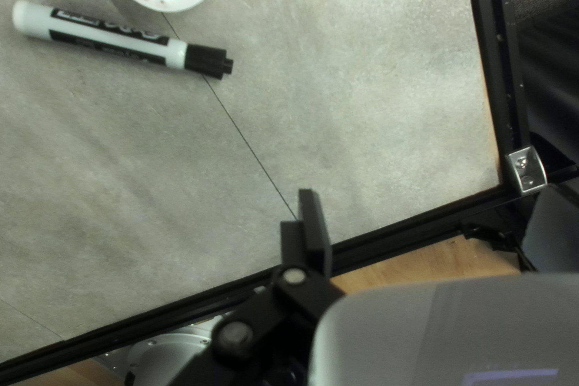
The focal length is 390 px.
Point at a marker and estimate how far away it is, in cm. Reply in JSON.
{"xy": [43, 21], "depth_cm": 19.9}
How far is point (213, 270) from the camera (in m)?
0.34
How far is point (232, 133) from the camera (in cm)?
26.2
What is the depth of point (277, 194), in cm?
29.5
